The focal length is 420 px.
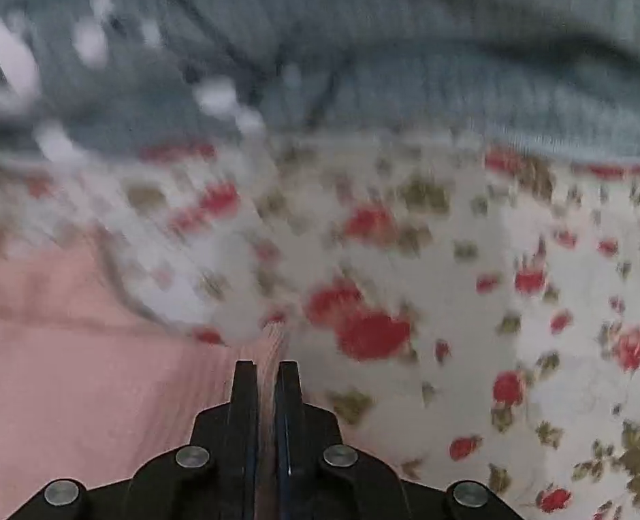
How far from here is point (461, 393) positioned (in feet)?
0.414

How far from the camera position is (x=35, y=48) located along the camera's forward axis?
0.179 meters

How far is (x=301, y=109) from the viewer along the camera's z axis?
0.188 meters

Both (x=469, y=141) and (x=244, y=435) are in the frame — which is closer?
(x=244, y=435)

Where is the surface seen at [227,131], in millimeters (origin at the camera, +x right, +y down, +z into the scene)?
(-45, -65, 201)

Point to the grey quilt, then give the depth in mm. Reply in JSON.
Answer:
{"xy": [393, 7], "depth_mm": 150}

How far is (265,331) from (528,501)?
0.106 metres

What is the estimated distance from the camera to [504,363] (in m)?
0.129

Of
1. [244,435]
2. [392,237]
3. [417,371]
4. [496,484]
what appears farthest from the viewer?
[392,237]

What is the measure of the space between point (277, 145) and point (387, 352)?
0.116m

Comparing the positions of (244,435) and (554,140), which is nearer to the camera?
(244,435)

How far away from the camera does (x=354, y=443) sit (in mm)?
121

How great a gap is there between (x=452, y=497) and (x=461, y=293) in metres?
0.089

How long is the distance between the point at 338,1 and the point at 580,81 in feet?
0.386

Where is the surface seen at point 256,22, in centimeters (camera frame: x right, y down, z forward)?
(-2.5, -10.5, 16.3)

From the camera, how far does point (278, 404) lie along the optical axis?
0.100 metres

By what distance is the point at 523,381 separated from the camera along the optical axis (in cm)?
12.4

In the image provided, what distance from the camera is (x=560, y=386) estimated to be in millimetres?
120
